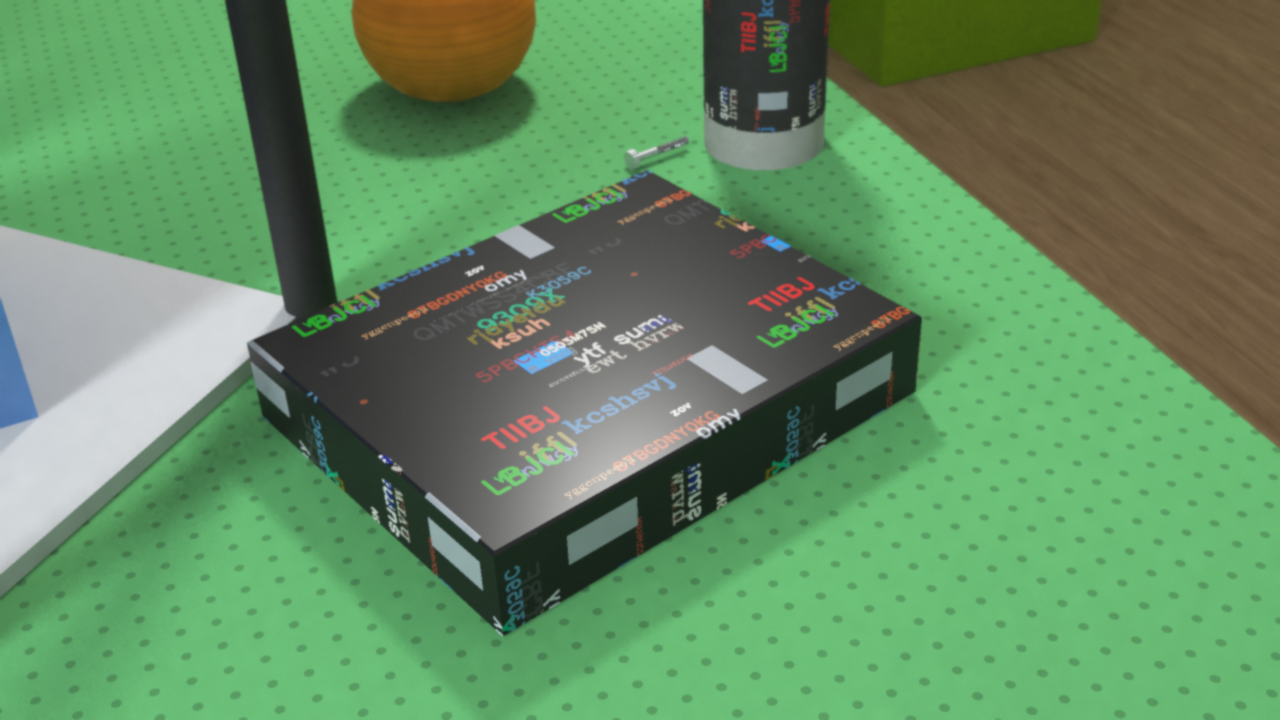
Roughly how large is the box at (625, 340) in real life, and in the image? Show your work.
Real span ≈ 14.9 cm
Edges: (355, 501), (786, 245)
Span in the image = √((786 − 355)² + (501 − 245)²) = 501 px
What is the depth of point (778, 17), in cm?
53.2
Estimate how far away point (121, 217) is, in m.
0.55
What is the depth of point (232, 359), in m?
0.47
